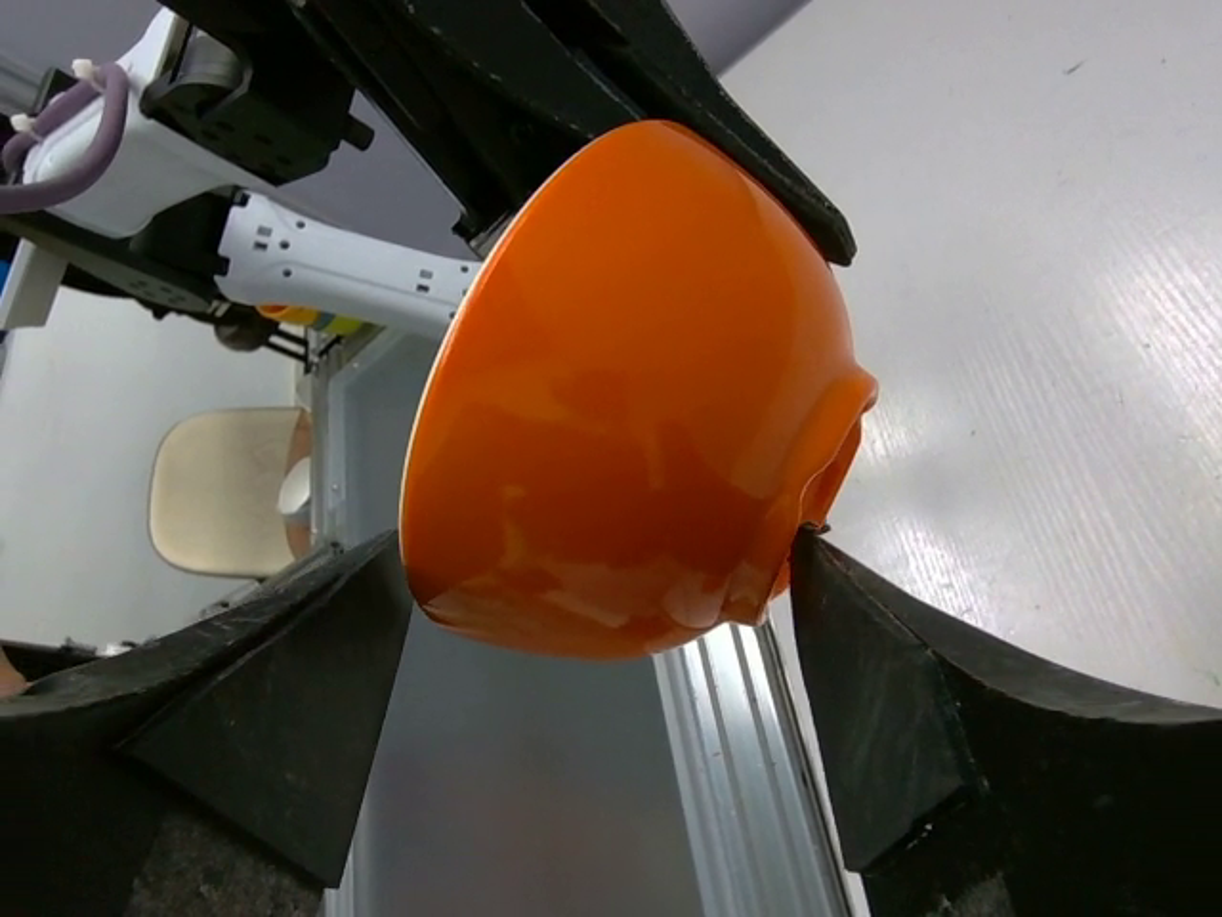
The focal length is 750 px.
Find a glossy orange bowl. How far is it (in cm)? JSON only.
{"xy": [646, 396], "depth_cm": 11.6}
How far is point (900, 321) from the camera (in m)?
0.503
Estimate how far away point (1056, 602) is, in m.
0.399
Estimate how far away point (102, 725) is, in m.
0.061
